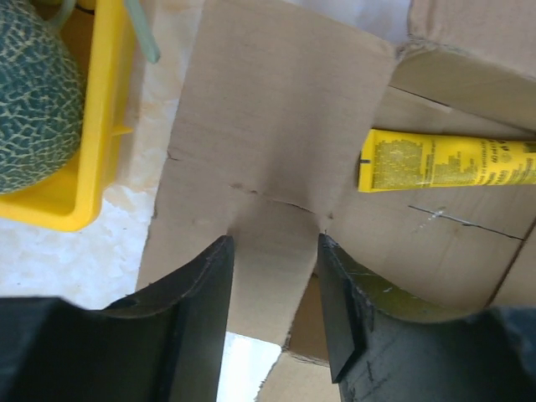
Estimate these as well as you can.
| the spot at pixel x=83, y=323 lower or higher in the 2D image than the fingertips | Lower |
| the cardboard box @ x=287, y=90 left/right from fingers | 5mm right |
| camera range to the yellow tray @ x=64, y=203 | 207mm |
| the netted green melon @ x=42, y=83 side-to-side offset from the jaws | 110mm left |
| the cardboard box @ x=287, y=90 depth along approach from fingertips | 44mm |
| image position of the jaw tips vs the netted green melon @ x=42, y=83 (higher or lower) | Lower |
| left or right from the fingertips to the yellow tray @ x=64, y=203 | Left |
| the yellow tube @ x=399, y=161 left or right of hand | Right |
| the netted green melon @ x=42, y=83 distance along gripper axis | 59mm |
